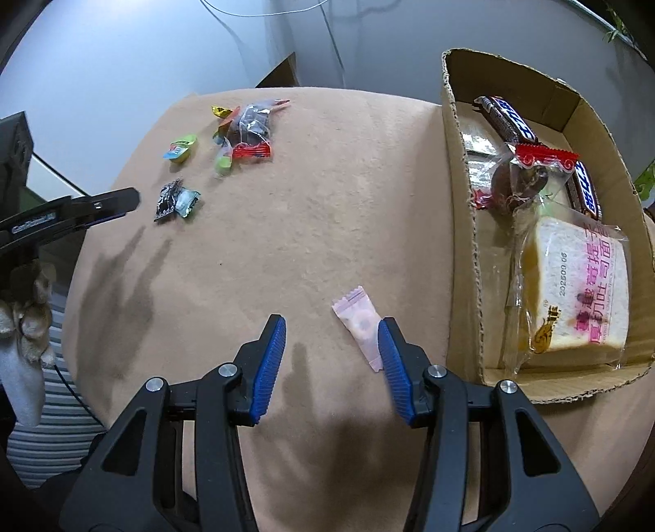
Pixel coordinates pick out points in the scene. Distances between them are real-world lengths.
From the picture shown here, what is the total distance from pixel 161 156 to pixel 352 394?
337mm

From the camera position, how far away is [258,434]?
0.131 meters

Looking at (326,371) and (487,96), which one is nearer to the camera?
(326,371)

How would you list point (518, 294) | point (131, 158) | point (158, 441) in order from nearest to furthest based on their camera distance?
1. point (158, 441)
2. point (518, 294)
3. point (131, 158)

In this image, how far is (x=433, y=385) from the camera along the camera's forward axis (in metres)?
0.069

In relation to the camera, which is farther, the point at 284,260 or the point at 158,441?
the point at 284,260

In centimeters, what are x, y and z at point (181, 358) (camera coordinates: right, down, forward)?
(-11.2, 7.6, 15.8)

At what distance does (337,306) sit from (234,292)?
74 millimetres

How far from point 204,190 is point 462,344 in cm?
23.5

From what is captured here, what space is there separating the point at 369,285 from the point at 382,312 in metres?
0.019

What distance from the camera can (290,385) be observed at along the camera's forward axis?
141 millimetres

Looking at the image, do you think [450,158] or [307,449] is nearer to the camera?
[307,449]

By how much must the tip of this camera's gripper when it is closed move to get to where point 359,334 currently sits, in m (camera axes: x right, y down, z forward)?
(0.017, 0.009, 0.015)

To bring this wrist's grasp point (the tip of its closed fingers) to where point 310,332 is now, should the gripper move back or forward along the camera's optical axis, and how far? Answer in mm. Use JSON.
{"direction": "forward", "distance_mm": 22}

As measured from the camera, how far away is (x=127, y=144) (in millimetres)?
276

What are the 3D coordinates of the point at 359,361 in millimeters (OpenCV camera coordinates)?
(18, 61, 140)

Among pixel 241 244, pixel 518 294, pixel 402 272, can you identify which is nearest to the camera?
pixel 518 294

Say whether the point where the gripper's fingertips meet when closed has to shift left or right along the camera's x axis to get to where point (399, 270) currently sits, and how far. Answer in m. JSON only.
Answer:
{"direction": "right", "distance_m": 0.044}

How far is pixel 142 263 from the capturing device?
198mm

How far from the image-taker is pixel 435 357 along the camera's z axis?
0.132 m

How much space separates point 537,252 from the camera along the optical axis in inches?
4.07

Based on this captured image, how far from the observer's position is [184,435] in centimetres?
13.4

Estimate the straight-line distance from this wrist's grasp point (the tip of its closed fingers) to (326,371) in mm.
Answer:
34

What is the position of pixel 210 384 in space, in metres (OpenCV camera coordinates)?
(-0.036, 0.038, 0.064)

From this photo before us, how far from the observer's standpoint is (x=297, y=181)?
19.3cm

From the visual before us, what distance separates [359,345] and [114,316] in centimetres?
24.0

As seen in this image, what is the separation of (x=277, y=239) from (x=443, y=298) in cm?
12.0
